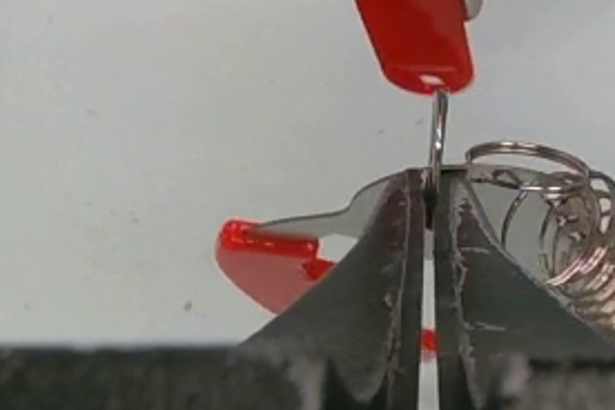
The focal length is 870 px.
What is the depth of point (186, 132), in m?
0.469
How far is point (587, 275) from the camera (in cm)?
17.7
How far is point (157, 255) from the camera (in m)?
0.436
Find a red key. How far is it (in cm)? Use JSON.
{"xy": [411, 5], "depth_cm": 17.3}
